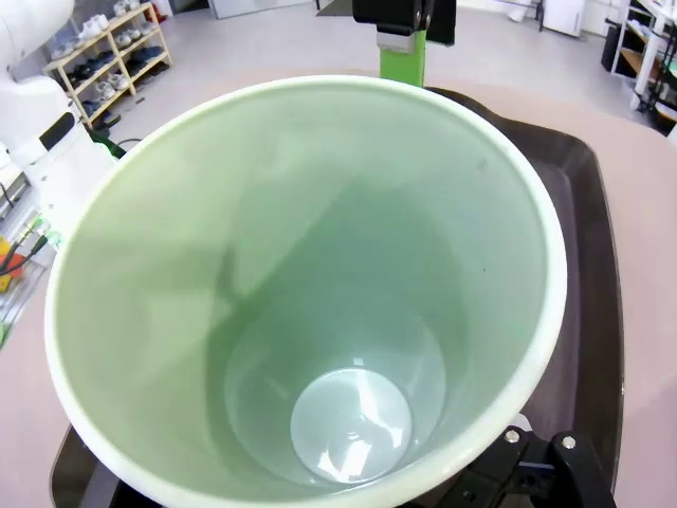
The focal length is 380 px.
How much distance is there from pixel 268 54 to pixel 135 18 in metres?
1.165

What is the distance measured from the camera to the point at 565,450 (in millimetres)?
78

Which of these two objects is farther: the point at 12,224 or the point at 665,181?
the point at 12,224

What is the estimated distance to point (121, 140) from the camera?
1.984 meters

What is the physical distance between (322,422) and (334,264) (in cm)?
7.2

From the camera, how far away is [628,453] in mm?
150

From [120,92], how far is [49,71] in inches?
22.88

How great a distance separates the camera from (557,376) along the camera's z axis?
0.183 metres

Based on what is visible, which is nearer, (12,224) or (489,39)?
(12,224)

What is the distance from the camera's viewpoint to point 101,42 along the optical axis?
206.9 cm

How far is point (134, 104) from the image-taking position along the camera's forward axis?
2260 mm

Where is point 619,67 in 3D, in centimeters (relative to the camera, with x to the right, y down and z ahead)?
(196.1, -139.1, 196.7)

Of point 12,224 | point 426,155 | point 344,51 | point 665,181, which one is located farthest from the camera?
point 344,51

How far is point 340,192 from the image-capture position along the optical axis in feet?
0.404

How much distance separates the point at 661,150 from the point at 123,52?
301.5 centimetres

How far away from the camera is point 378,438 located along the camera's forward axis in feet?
0.495

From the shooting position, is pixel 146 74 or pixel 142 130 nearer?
pixel 142 130

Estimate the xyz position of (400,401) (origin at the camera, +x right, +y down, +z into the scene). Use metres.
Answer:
(0.024, 0.060, 0.157)

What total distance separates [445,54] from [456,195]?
2.545 meters

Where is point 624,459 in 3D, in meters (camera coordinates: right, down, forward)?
(0.153, 0.108, 0.149)

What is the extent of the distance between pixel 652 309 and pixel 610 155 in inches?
6.49

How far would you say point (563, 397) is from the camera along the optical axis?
176 mm

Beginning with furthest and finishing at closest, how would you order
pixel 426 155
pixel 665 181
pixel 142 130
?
1. pixel 142 130
2. pixel 665 181
3. pixel 426 155
